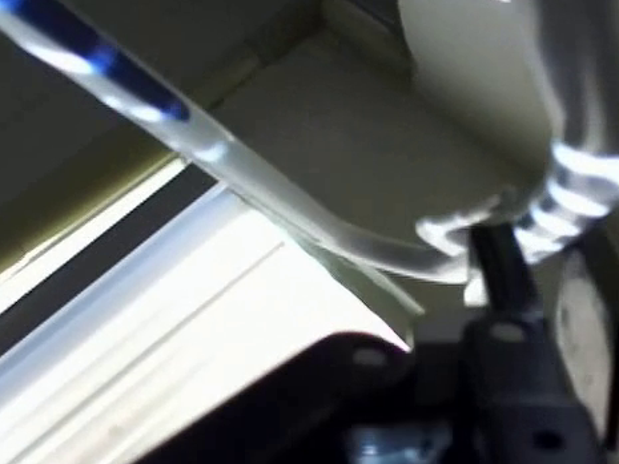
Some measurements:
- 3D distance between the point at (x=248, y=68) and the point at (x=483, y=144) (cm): 13.4
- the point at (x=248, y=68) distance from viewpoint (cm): 49.7
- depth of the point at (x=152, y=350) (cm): 41.4
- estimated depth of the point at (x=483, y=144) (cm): 43.5
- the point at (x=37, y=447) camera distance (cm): 40.0
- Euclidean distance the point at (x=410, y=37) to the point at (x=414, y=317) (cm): 12.6
